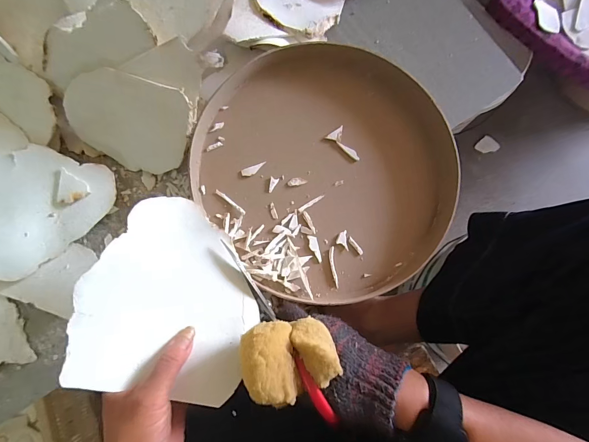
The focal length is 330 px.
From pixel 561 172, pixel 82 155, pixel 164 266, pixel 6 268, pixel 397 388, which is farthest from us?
pixel 561 172

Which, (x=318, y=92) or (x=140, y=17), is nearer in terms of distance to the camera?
(x=140, y=17)

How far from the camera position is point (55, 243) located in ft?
1.25

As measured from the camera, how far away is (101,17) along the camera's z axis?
0.32 meters

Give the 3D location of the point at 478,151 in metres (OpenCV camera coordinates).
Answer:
(0.537, -0.203, 0.953)

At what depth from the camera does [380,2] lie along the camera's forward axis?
46.2 centimetres

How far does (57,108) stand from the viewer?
1.243ft

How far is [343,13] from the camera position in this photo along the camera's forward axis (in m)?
0.46

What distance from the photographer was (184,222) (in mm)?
317

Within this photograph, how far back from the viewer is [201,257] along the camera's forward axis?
1.033 feet

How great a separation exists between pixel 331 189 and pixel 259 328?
206mm

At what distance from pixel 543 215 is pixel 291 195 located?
0.28m

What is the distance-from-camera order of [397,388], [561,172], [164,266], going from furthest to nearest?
[561,172], [164,266], [397,388]

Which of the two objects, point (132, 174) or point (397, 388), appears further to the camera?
point (132, 174)

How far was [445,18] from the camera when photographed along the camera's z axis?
466mm

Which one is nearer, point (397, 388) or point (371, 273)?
point (397, 388)

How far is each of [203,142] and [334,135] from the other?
161 mm

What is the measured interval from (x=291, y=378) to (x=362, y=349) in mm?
74

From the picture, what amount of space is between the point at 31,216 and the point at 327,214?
33.5 centimetres

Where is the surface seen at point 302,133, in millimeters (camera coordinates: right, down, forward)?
(11, -111, 417)

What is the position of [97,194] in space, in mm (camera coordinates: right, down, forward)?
(-228, -31, 385)

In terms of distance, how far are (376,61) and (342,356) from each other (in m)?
0.34

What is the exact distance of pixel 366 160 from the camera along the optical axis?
16.40 inches
